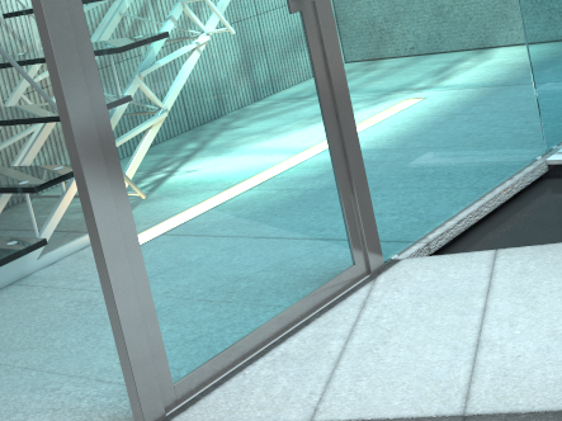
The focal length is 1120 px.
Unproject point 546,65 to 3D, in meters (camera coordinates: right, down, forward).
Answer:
(0.78, -0.43, 3.40)

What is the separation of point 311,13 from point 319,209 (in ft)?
1.48

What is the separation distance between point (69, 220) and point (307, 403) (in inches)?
77.8

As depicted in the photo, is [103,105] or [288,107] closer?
[103,105]

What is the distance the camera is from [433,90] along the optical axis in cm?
300

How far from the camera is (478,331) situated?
91.4 inches

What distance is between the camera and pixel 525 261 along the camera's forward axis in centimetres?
265

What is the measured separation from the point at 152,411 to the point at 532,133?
171 cm

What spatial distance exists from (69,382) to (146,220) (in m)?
0.51

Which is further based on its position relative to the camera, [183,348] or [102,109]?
[183,348]

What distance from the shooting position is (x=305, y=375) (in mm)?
2270

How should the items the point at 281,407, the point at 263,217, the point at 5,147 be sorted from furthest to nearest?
the point at 5,147, the point at 263,217, the point at 281,407

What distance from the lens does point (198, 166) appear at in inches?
90.0

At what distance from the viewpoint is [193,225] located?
2.27 meters

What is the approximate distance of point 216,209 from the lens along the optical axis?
2.33 m

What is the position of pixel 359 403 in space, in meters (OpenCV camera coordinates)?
(0.14, 0.35, 2.11)

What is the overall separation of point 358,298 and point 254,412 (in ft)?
1.82

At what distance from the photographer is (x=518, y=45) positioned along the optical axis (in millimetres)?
3374

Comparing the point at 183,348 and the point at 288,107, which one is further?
the point at 288,107

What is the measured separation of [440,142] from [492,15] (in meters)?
0.48

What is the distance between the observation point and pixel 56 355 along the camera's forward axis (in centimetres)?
265

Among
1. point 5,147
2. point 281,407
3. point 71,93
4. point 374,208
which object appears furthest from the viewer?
point 5,147

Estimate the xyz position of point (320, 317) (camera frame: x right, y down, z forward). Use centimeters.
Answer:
(8, 24, 256)
